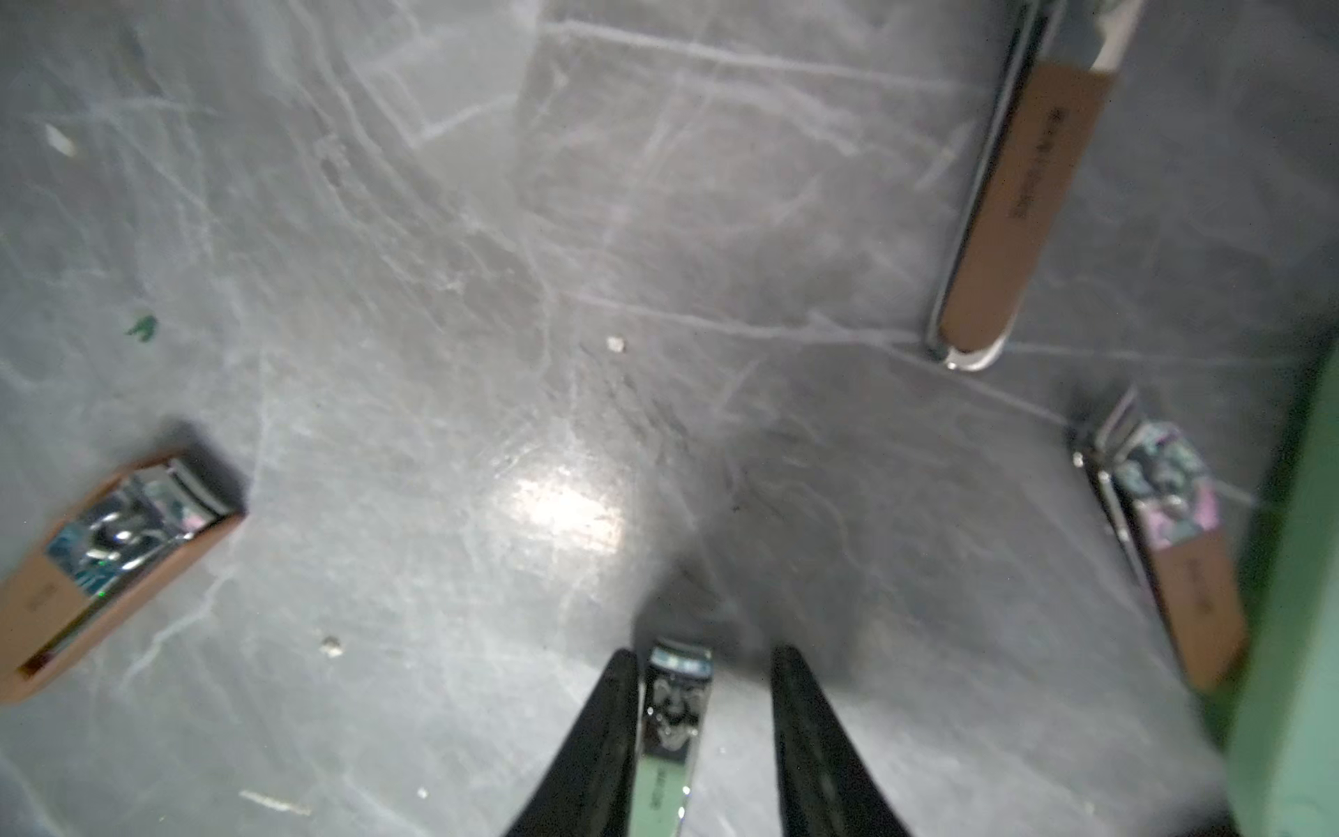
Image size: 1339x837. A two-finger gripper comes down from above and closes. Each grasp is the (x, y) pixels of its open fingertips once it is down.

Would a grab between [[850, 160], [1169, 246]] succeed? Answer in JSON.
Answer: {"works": true}

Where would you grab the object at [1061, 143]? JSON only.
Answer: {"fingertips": [[901, 171], [1108, 241]]}

